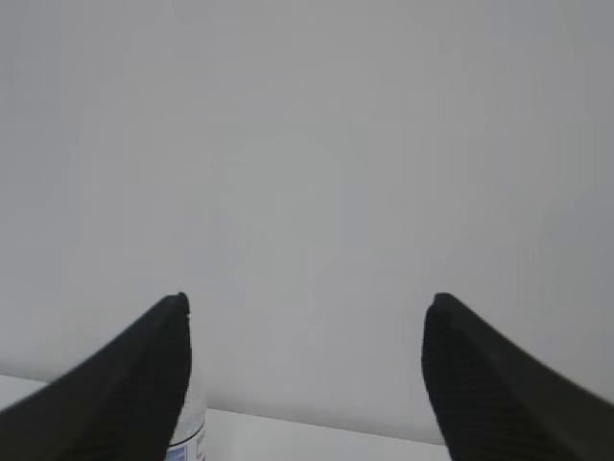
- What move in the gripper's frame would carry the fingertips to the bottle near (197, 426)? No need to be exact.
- 8 cm to the left; 24 cm down; 18 cm forward
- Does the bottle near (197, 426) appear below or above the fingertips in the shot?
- below
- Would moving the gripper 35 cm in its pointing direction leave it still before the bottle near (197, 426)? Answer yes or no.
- no
